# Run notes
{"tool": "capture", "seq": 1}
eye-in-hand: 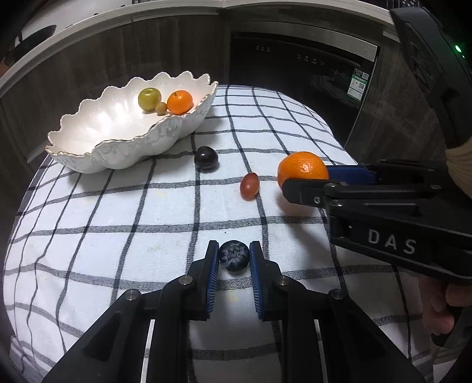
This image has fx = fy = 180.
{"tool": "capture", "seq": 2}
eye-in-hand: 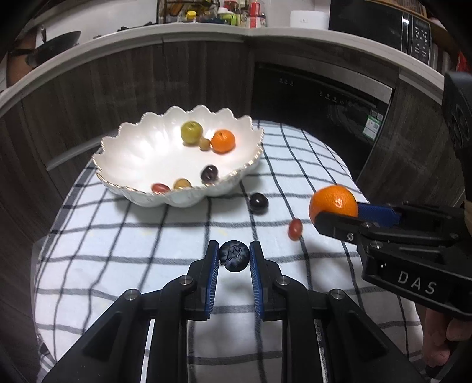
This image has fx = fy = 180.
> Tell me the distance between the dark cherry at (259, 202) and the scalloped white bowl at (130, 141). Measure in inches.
About 11.0 inches.
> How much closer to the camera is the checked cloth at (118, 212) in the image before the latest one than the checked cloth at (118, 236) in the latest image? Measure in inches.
1.7 inches.
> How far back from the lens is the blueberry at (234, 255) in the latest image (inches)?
About 4.3 inches.
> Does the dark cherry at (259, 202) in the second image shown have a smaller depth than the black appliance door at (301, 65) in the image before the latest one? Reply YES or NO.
YES.
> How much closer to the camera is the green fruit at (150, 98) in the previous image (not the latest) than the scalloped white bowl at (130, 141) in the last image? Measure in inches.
1.6 inches.
